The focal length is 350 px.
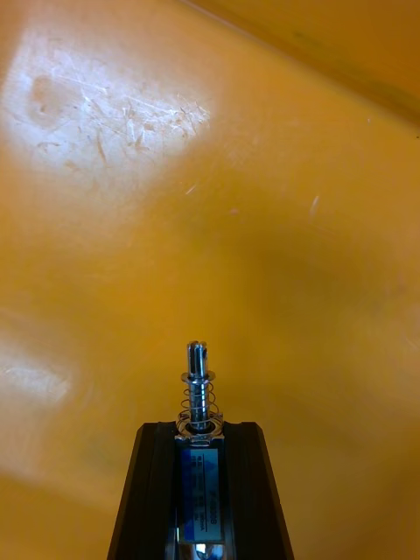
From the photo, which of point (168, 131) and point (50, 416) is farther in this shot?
point (50, 416)

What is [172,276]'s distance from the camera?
0.464ft

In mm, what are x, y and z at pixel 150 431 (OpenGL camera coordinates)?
(-14, -46, -97)

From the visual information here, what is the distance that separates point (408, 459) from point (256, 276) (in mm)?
115

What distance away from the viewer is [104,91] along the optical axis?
0.417ft

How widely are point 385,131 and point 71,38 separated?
0.399 ft

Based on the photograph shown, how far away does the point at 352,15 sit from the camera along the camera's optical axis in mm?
120

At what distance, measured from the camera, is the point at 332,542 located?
16.8cm

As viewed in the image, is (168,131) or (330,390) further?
(330,390)

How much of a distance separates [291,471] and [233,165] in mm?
141

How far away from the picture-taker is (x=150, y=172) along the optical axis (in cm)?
13.3

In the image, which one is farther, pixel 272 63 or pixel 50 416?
pixel 50 416

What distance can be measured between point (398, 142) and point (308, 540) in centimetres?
18.8

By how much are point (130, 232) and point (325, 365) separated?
101mm

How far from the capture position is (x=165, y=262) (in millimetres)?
140

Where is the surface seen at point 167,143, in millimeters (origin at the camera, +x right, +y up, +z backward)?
(-13, 49, -131)

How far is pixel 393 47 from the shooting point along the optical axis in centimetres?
12.3

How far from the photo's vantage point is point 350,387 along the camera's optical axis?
0.152 meters

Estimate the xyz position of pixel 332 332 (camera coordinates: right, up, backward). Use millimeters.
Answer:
(56, -26, -147)

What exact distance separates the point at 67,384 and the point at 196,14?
6.14 inches

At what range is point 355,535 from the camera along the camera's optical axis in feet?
0.549
